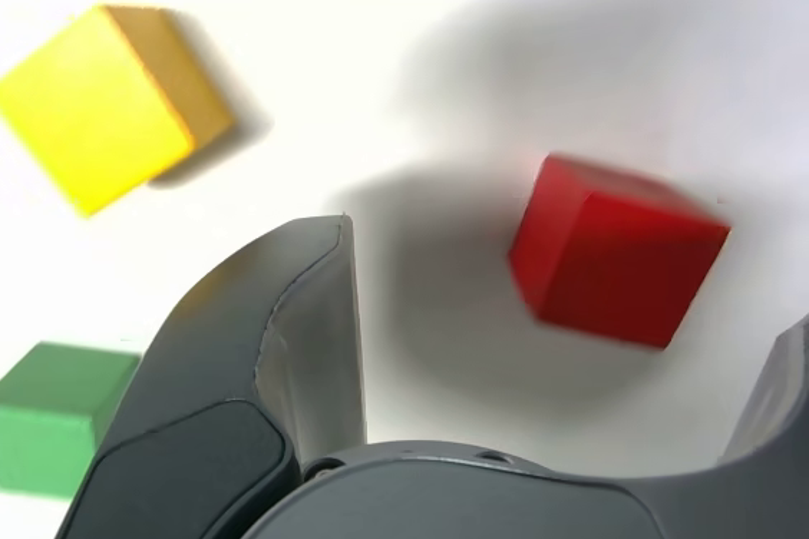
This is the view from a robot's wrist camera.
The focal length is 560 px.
Measure the width of the yellow cube at <111, 103> from the image.
(A) 8.6 in
(B) 4.3 in
(C) 2.1 in
-> C
I'm trying to figure out if the red cube at <616, 251> or the green cube at <45, 415> is closer to the camera. Which?
(A) the red cube
(B) the green cube
-> A
Please tell me the depth of the yellow cube at <111, 103> as seen from the camera.
(A) 11.3 in
(B) 5.4 in
-> B
